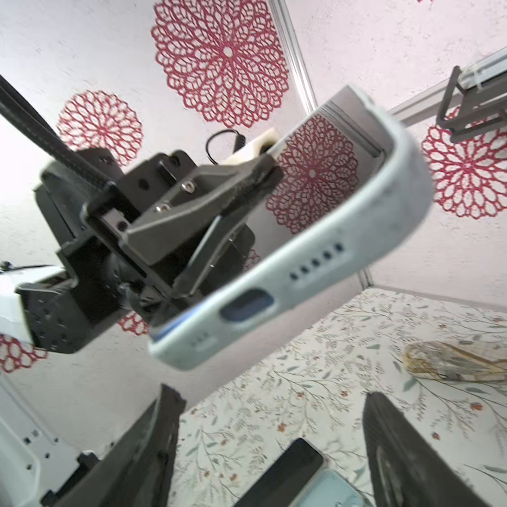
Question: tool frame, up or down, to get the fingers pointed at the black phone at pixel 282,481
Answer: down

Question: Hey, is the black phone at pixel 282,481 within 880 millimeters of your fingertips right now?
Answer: yes

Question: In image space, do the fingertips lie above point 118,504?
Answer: yes

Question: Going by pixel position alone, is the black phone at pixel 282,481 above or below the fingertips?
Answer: below

